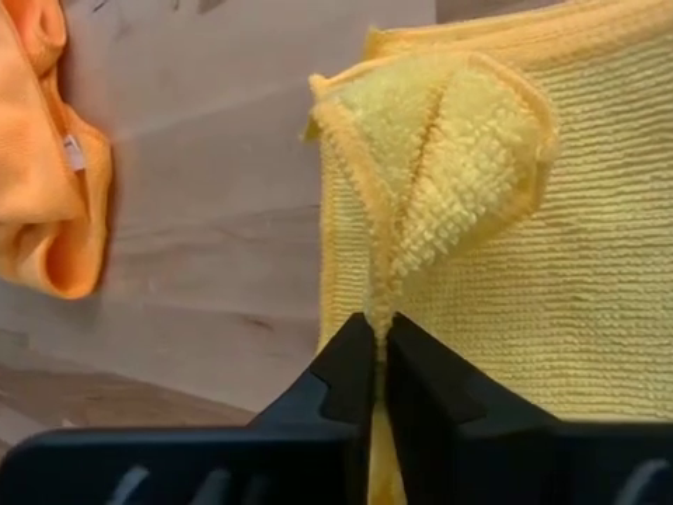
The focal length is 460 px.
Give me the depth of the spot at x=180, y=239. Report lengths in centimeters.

22.1

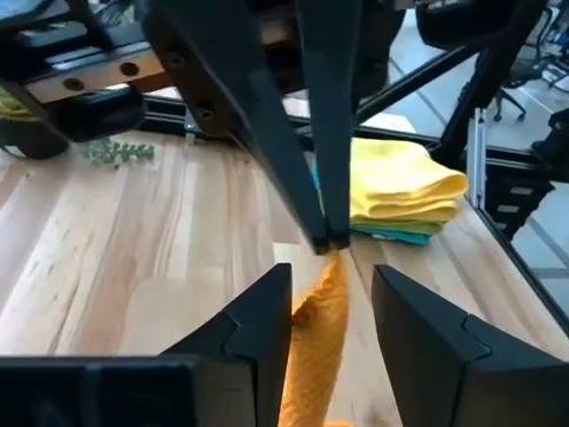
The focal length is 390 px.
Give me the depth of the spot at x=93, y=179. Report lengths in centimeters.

43.8

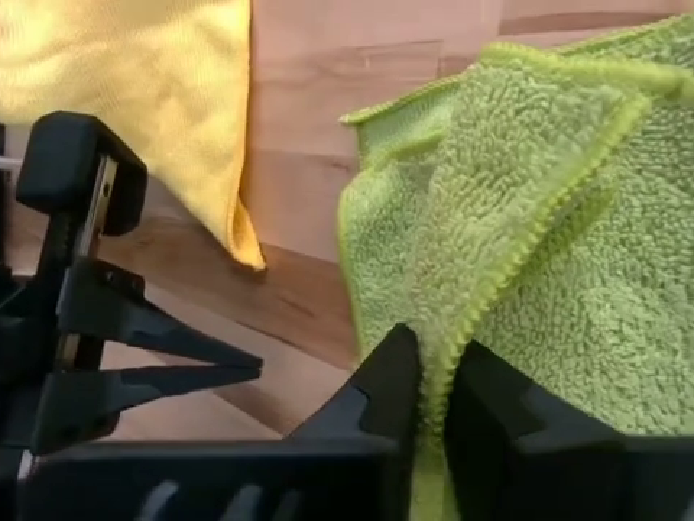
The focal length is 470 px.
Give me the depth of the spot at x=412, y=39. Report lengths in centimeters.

17.0

